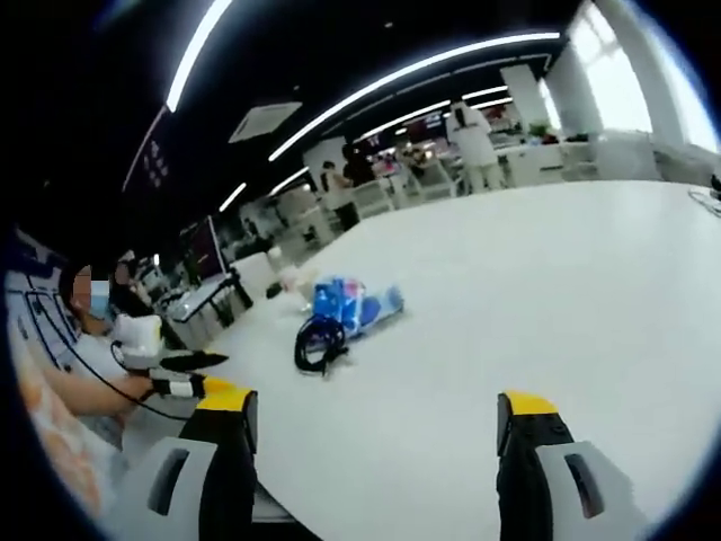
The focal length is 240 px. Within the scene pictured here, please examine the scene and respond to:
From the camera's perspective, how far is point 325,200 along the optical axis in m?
3.397

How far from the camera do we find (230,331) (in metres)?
0.699

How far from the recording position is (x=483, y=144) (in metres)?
2.095

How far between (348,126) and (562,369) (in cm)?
597.5

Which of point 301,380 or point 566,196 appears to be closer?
point 301,380

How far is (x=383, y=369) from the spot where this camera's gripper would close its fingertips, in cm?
21.1

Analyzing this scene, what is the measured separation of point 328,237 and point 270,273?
2.355m

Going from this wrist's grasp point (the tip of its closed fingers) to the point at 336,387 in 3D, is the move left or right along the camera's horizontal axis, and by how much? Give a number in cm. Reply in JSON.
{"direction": "left", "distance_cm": 6.5}

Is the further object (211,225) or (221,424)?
(211,225)

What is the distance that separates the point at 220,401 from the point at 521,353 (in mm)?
304

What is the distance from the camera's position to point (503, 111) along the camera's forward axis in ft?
12.115

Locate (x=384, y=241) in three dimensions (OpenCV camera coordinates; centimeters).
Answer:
(4.4, -14.2, 84.1)

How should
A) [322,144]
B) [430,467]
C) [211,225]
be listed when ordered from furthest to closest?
[322,144] → [211,225] → [430,467]

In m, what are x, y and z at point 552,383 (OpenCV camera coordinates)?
(0.197, 0.112, 0.188)

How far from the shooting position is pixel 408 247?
0.704 m

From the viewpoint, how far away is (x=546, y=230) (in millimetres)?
454

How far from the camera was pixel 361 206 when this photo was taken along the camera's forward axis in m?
3.005

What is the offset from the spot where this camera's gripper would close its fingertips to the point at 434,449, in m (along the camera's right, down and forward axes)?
(0.052, 0.115, 0.066)

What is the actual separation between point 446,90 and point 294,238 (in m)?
5.009

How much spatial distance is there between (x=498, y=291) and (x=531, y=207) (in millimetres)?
448

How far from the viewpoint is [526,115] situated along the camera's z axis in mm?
3434

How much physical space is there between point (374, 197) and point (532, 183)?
2073 millimetres

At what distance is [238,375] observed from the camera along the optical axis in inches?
17.61

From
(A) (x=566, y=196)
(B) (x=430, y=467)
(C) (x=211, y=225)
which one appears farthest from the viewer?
(C) (x=211, y=225)

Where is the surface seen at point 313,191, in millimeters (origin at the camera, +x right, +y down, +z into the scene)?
(-1365, -2111, 5162)

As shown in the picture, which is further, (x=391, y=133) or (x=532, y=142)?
(x=391, y=133)

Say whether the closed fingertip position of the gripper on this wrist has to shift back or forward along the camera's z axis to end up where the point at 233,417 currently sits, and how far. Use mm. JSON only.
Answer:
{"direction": "back", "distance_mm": 55}
